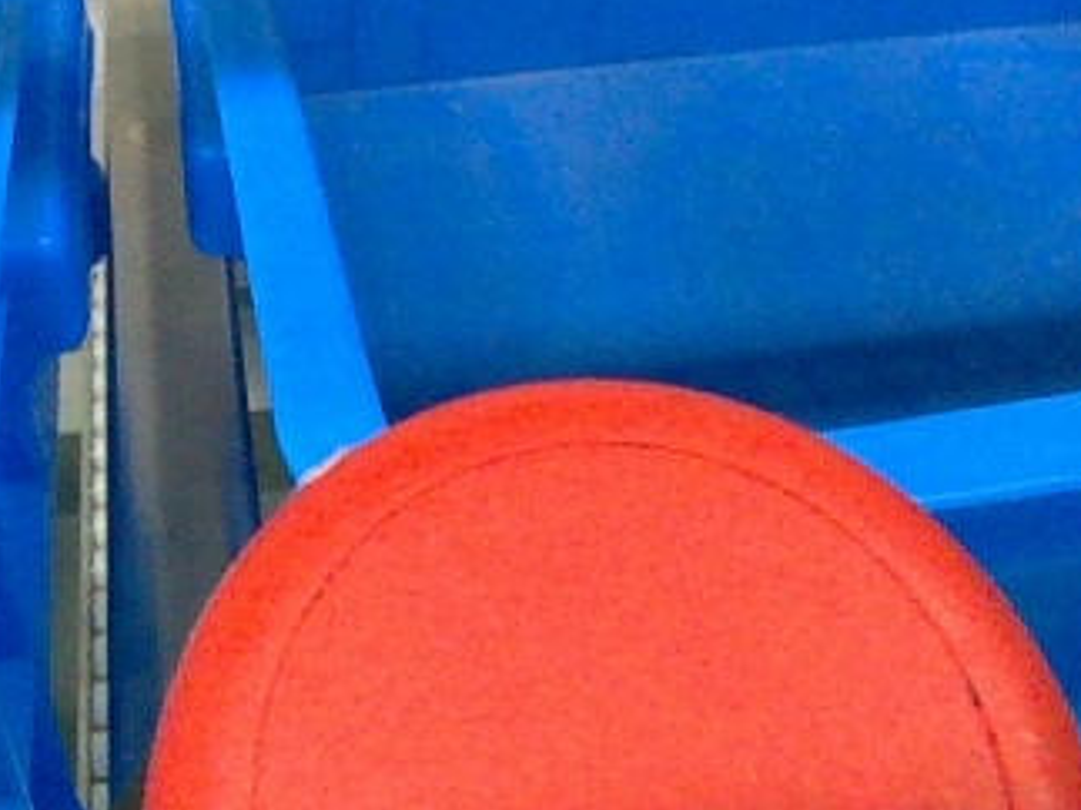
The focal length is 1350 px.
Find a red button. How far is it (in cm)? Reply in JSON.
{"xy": [634, 717], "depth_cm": 6.7}
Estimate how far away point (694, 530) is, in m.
0.070
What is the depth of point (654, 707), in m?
0.067
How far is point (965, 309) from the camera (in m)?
0.436
